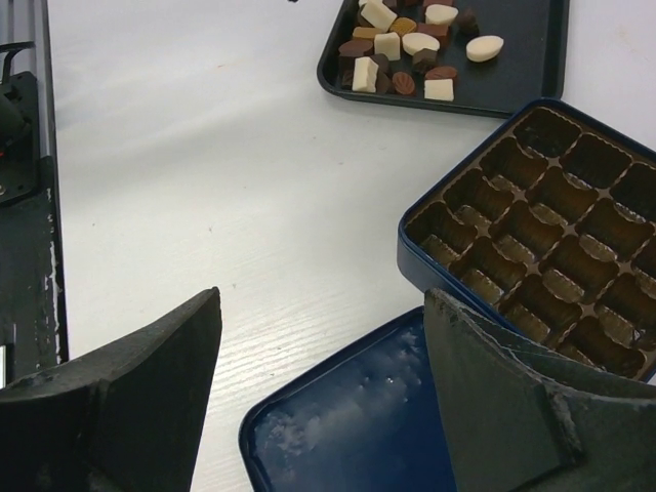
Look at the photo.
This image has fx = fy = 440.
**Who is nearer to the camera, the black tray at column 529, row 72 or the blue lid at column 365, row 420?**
The blue lid

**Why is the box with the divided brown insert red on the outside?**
The box with the brown insert is actually dark blue on the outside, not red.

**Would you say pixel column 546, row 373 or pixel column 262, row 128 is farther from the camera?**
Pixel column 262, row 128

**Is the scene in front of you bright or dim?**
Bright, with a well-lit white table

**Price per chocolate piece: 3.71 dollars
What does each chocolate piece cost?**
Each chocolate piece costs 3.71 dollars.

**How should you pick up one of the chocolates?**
Gently, with a light grip to avoid crushing it

